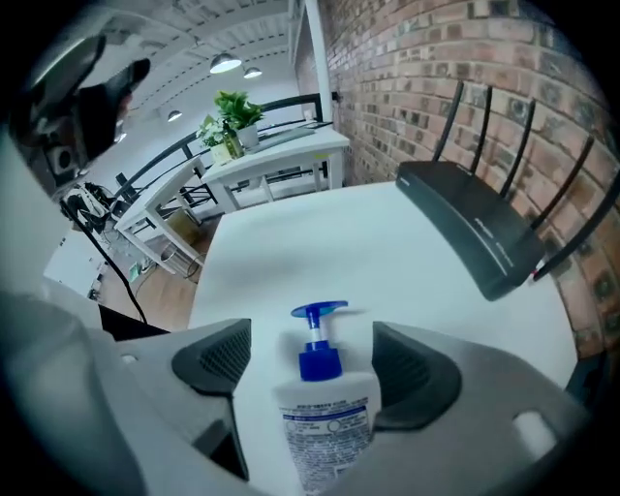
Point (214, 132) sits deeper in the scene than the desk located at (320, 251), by 271 mm.
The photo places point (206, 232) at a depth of 1619 mm.
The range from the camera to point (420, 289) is 127 mm.
